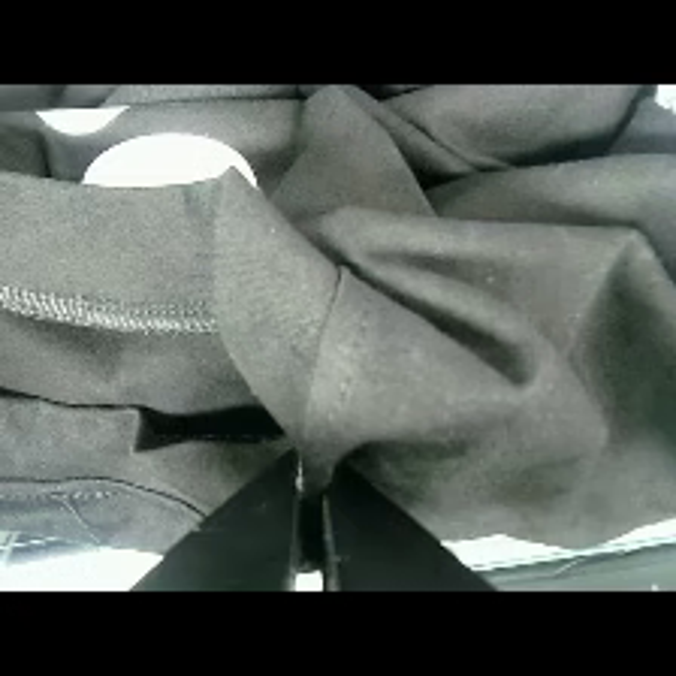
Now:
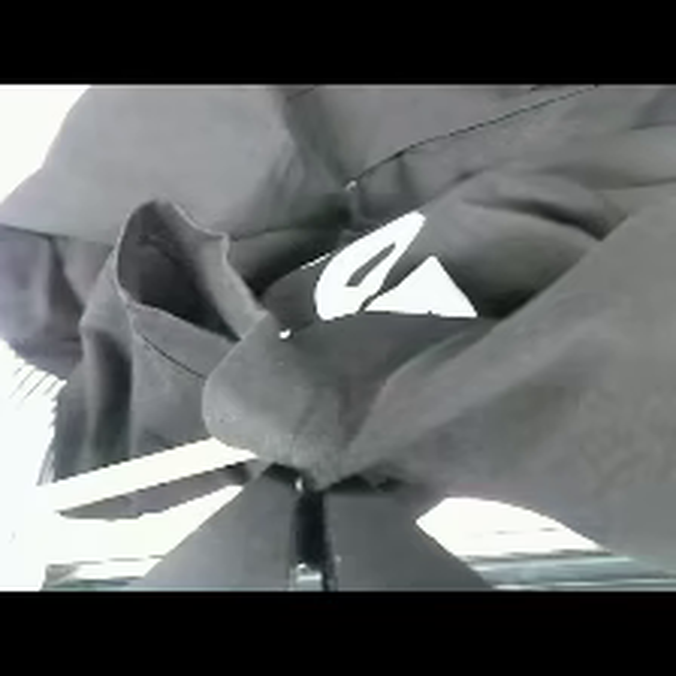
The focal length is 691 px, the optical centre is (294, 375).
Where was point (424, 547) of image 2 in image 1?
on the gripper
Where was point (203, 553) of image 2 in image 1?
on the gripper
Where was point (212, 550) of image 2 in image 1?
on the gripper
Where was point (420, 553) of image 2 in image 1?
on the gripper
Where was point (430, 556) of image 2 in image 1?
on the gripper
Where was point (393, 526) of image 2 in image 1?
on the gripper
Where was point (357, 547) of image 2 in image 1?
on the gripper
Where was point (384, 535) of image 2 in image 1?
on the gripper
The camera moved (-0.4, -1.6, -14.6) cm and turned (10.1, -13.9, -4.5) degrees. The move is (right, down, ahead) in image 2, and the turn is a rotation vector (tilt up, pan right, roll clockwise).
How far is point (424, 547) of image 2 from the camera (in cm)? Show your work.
Same point in image 1: it moves with the camera, so can't triangulate
Depth ≈ 10.8 cm
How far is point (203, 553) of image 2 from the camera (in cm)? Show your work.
Same point in image 1: it moves with the camera, so can't triangulate
Depth ≈ 11.4 cm
